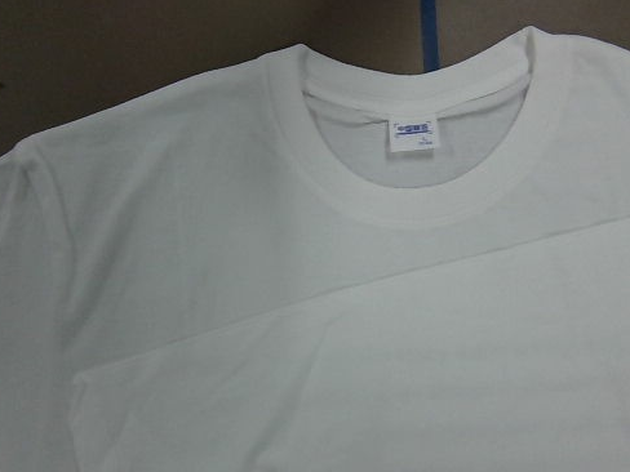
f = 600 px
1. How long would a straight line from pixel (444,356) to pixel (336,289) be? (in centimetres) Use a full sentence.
In the real scene, pixel (444,356) and pixel (336,289) are separated by 7.6 cm, point to point.
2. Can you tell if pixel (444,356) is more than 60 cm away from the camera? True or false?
False.
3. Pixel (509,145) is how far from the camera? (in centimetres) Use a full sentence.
Along the camera's viewing axis, pixel (509,145) is 36.7 cm out.
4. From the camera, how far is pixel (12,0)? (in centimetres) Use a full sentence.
Measured from the camera, pixel (12,0) is 39.7 cm away.
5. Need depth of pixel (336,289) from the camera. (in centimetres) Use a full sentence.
Along the camera's viewing axis, pixel (336,289) is 36.4 cm out.
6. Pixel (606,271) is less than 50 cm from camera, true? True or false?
True.
